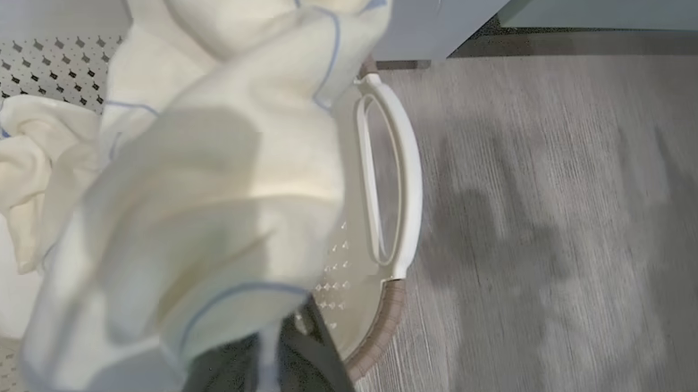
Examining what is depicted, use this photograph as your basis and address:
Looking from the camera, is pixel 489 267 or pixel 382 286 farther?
pixel 489 267

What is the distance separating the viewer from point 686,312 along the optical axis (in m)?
0.523

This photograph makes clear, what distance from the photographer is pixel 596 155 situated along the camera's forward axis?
1.755ft

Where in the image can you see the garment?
(203, 198)

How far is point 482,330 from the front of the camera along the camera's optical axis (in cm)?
42.8

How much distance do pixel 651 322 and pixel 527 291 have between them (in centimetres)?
15.5

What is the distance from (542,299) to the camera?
1.513 ft

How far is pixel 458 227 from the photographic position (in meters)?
0.446

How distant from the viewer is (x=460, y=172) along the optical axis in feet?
1.519

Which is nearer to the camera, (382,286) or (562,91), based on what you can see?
(382,286)

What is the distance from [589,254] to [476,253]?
0.445ft

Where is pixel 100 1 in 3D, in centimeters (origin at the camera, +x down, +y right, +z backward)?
(-11.3, -14.2, -23.4)

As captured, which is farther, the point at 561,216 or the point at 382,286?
the point at 561,216

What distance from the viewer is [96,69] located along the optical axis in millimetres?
277

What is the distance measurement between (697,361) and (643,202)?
176 millimetres

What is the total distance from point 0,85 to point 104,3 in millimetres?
100

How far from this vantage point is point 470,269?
44.0cm

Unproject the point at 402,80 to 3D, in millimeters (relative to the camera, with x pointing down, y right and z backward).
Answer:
(-116, 52, -464)
